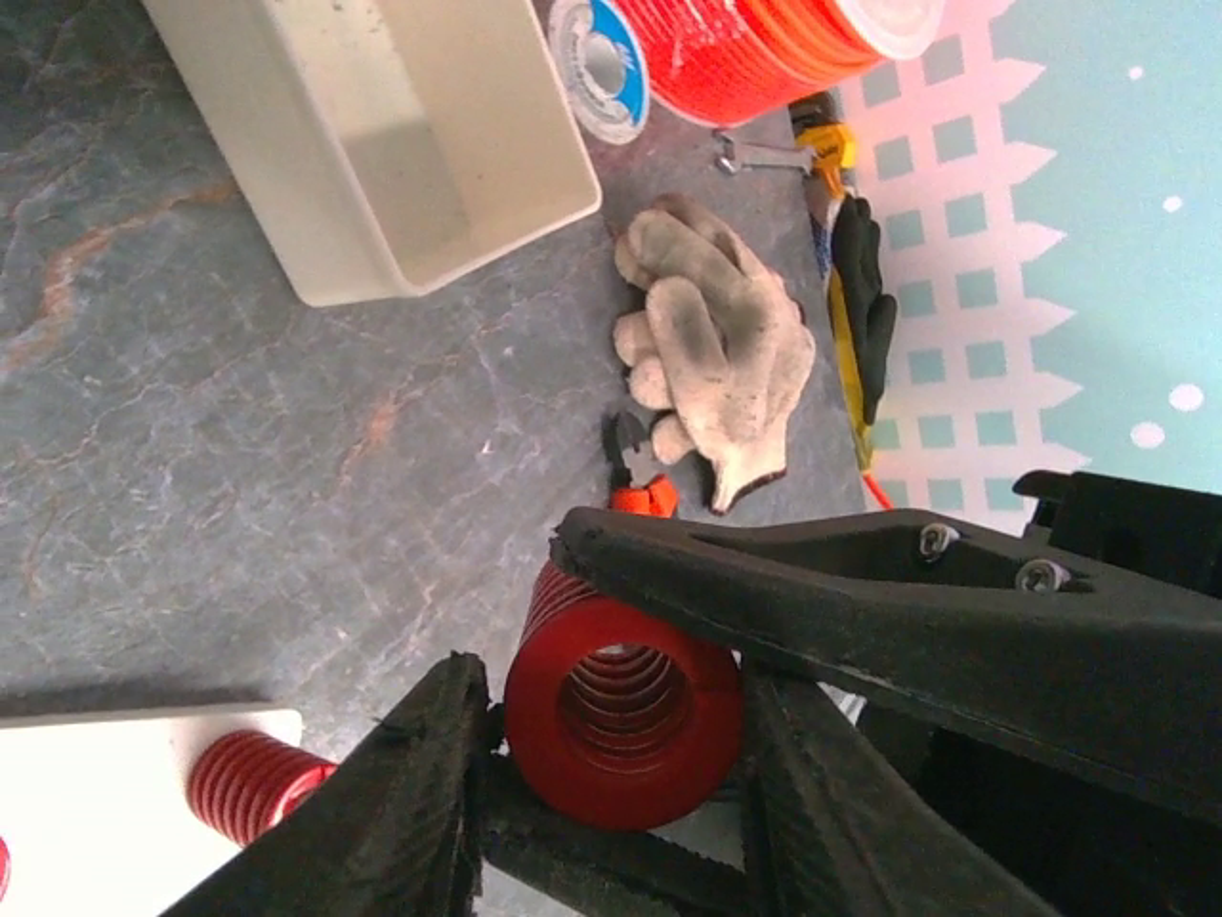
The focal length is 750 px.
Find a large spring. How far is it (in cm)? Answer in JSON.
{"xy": [621, 711], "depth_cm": 10.0}
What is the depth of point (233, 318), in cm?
26.0
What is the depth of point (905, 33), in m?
0.431
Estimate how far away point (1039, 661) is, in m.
0.082
